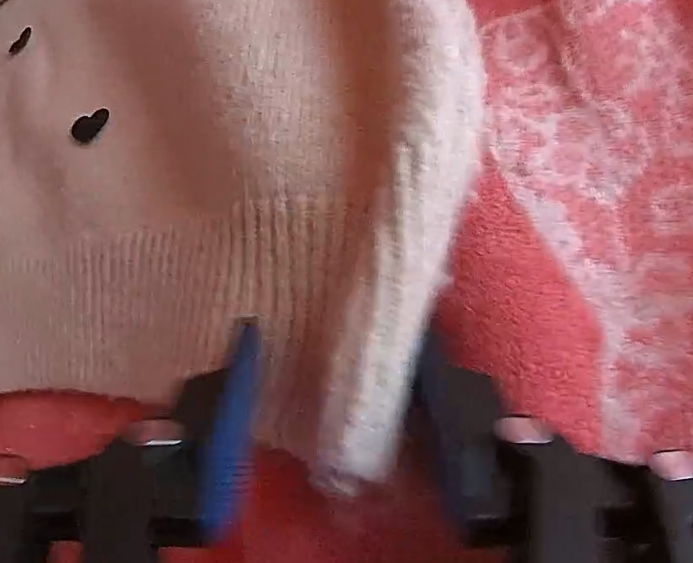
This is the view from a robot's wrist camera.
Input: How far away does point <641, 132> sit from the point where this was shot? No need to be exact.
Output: 130 mm
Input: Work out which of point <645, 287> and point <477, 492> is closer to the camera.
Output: point <477, 492>
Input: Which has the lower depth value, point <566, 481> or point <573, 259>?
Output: point <566, 481>
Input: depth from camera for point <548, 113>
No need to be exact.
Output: 138 mm
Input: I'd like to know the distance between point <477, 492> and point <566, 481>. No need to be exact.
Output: 13 mm
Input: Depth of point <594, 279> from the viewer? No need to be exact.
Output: 125 mm
